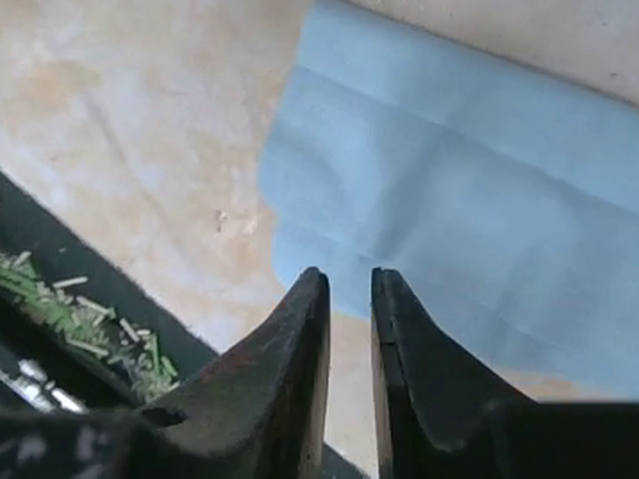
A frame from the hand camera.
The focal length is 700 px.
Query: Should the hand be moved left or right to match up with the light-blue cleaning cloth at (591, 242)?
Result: Right.
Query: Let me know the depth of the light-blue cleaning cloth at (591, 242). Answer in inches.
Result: 6.7 inches.
